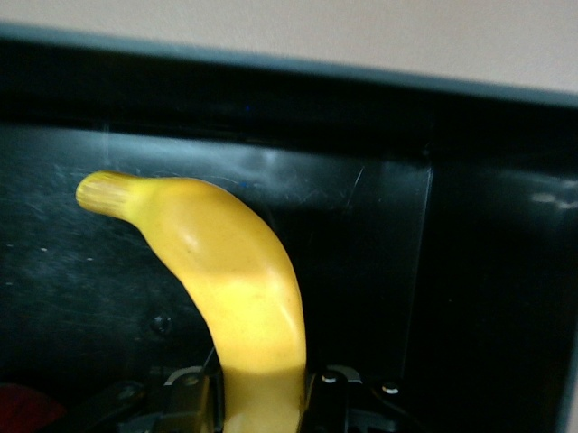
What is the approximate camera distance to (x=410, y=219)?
20.4 centimetres

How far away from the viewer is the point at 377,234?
0.203 metres

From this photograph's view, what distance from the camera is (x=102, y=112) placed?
0.553 ft

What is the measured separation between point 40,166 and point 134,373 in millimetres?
123

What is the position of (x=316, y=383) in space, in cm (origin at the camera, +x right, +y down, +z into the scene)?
(0.8, 5.4, 11.5)

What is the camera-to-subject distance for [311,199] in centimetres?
19.5

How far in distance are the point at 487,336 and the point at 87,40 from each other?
0.185 metres

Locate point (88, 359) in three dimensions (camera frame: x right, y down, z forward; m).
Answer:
(-0.114, 0.078, 0.194)

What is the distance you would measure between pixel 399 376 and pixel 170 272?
153 mm

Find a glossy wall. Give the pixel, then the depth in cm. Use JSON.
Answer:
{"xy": [360, 117], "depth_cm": 13.5}

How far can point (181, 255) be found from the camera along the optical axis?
0.373 feet

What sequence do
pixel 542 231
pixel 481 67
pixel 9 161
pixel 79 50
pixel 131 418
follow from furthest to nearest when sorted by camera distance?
pixel 481 67, pixel 9 161, pixel 542 231, pixel 131 418, pixel 79 50

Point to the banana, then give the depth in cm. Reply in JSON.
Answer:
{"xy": [236, 290], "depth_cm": 11.5}

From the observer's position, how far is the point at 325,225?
198 mm

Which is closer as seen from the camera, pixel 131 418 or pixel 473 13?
pixel 131 418

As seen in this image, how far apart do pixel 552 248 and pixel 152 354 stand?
201 millimetres

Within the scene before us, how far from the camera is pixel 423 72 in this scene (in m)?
0.194

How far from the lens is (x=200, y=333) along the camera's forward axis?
0.654 ft

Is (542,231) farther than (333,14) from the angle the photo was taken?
No
